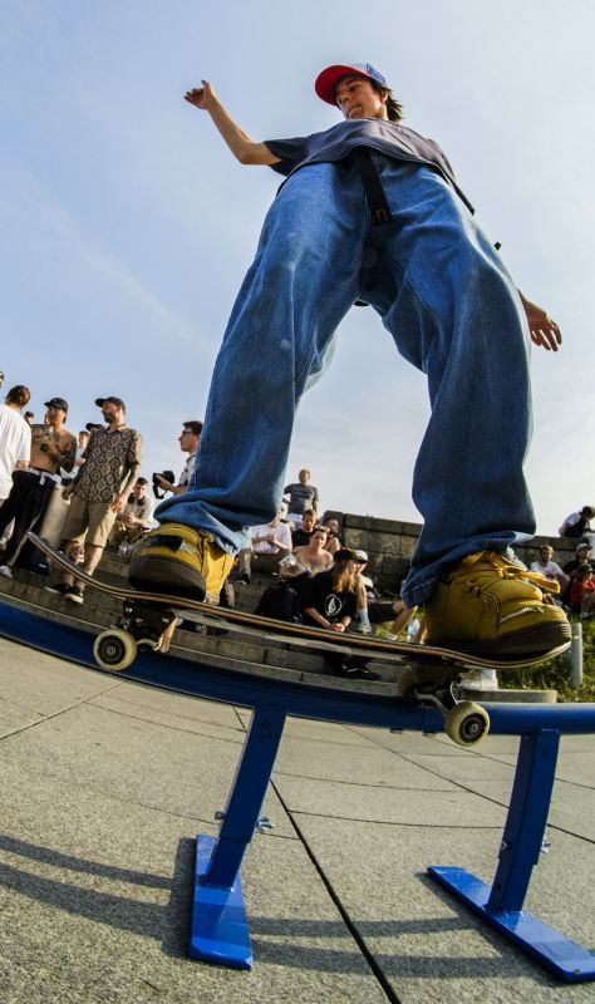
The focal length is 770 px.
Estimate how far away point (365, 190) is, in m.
1.282
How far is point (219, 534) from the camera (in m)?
1.076
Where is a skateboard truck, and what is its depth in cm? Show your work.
Location: (446, 702)
Edge pixels: (407, 668), (485, 737)
Span in the image = √((485 − 407)² + (737 − 668)²) = 104 px
Real span ≈ 15.9 cm
Depth = focal length × real span ÷ span in the image = 770 × 15.9 ÷ 104 = 117.7 cm
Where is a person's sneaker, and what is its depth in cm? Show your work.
Location: (495, 610)
Edge pixels: (429, 599), (569, 624)
Span in the image = √((569 − 429)² + (624 − 599)²) = 142 px
Real span ≈ 20.1 cm
Depth = focal length × real span ÷ span in the image = 770 × 20.1 ÷ 142 = 109.0 cm
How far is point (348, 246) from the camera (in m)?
1.275
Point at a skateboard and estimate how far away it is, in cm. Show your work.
Location: (404, 656)
Edge pixels: (32, 540), (559, 653)
Span in the image = √((559 − 32)² + (653 − 540)²) = 539 px
Real span ≈ 74.6 cm
Depth = focal length × real span ÷ span in the image = 770 × 74.6 ÷ 539 = 106.6 cm
